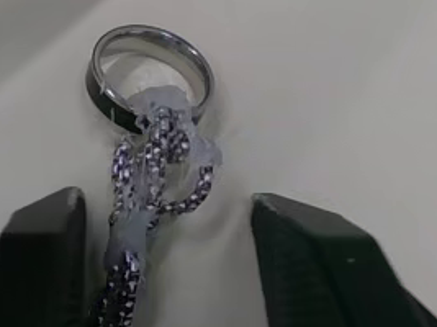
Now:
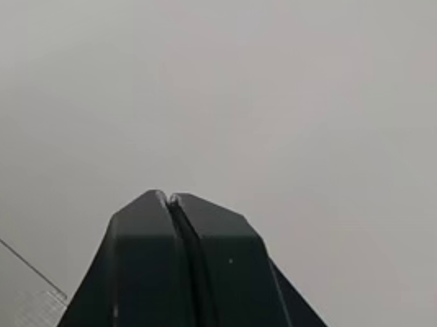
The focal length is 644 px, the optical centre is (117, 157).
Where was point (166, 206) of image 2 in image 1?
on the gripper
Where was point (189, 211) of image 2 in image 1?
on the gripper
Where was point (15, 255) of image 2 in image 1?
out of view
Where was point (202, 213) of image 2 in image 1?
on the gripper
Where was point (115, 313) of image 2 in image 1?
on the gripper
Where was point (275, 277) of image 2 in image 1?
on the gripper
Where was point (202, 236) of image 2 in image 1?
on the gripper
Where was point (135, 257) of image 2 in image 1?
on the gripper
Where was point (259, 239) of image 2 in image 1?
on the gripper
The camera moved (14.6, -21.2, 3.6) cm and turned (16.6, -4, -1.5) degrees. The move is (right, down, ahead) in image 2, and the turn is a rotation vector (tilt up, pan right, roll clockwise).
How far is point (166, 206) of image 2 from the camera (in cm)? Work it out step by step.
Same point in image 1: it moves with the camera, so can't triangulate
Estimated depth ≈ 8.5 cm
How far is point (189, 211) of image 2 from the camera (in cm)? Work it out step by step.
Same point in image 1: it moves with the camera, so can't triangulate
Estimated depth ≈ 8.0 cm
